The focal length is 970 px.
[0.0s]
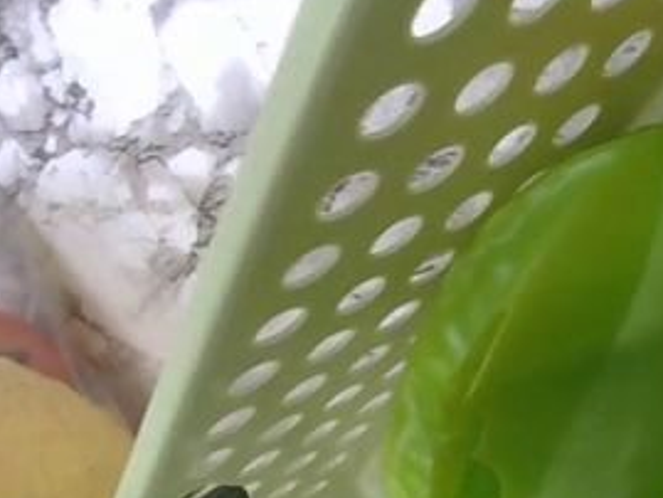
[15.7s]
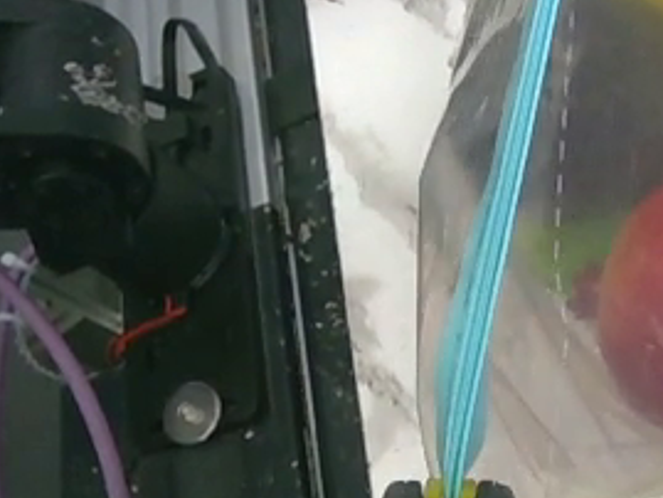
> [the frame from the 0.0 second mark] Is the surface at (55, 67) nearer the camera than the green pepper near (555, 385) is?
no
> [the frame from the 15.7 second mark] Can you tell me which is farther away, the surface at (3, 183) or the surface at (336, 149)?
the surface at (336, 149)
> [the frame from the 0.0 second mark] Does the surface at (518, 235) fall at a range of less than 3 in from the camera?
no
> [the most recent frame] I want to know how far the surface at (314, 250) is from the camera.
19.0 in
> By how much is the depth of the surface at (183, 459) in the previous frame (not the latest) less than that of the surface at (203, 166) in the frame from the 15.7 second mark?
13.3 in
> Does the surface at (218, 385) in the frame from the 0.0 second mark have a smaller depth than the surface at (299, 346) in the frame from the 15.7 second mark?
yes
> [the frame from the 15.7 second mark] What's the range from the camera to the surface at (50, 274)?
20.5 in
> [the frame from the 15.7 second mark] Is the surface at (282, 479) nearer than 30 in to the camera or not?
yes
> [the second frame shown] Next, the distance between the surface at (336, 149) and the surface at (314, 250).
2.0 in
